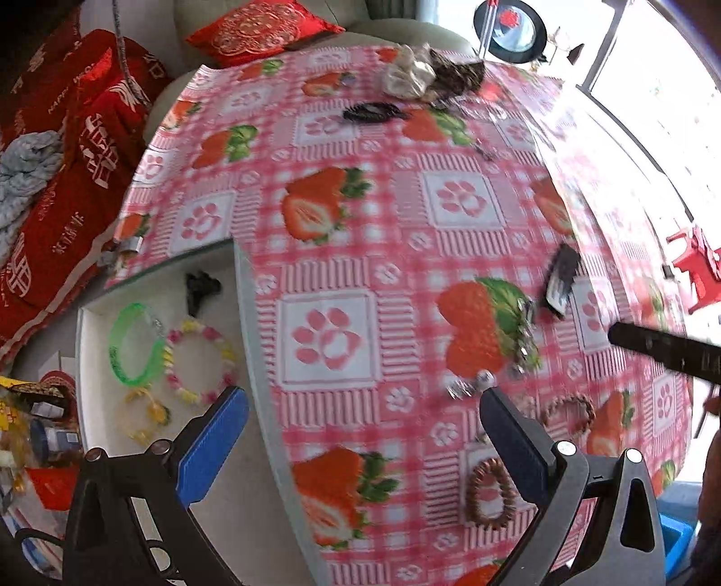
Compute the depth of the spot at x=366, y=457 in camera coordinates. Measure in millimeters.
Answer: 174 millimeters.
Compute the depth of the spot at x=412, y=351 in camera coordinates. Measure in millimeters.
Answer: 196 millimeters.
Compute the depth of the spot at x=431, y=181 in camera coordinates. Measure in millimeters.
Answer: 243 millimeters.
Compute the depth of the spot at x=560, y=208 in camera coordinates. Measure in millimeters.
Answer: 237 millimeters.
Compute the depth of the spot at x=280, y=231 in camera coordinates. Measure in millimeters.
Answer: 229 millimeters.
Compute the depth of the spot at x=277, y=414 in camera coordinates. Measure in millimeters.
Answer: 183 millimeters.
